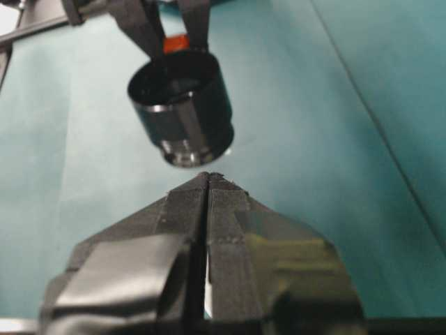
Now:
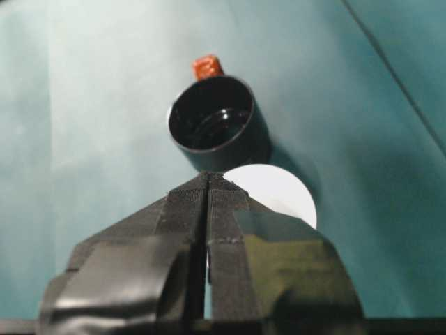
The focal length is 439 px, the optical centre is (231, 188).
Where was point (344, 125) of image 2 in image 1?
[341, 193]
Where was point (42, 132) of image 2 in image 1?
[55, 165]
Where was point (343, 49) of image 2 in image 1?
[346, 124]
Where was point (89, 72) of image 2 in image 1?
[107, 114]
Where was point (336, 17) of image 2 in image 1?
[341, 95]
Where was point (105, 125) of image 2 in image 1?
[117, 166]
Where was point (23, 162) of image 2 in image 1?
[32, 190]
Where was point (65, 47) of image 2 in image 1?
[87, 89]
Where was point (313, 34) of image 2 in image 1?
[319, 107]
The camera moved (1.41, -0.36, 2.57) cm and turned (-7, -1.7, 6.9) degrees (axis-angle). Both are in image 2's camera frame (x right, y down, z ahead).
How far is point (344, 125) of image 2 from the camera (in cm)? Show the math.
Match in image 1: (341, 193)
Lens distortion: small
With the camera's turn undone = (341, 193) rotated by (7, 1.7, -6.9) degrees = (352, 125)
Parallax in x = 352 - 344 = 8 px, too small to triangulate
Estimated depth ≈ 36.4 cm
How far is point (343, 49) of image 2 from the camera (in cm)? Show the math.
Match in image 1: (346, 124)
Lens distortion: small
With the camera's turn undone = (346, 124) rotated by (7, 1.7, -6.9) degrees = (351, 52)
Parallax in x = 351 - 343 = 8 px, too small to triangulate
Estimated depth ≈ 40.4 cm
